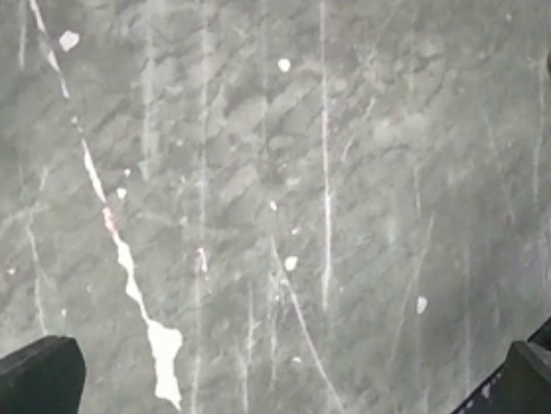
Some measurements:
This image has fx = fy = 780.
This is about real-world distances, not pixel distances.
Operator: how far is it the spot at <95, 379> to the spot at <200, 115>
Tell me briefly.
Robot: Approximately 11.9 centimetres.
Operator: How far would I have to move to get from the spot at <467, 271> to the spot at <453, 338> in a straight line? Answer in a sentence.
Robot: It comes to 4.4 centimetres.
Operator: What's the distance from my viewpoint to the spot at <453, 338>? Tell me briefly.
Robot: 46.0 centimetres, roughly.
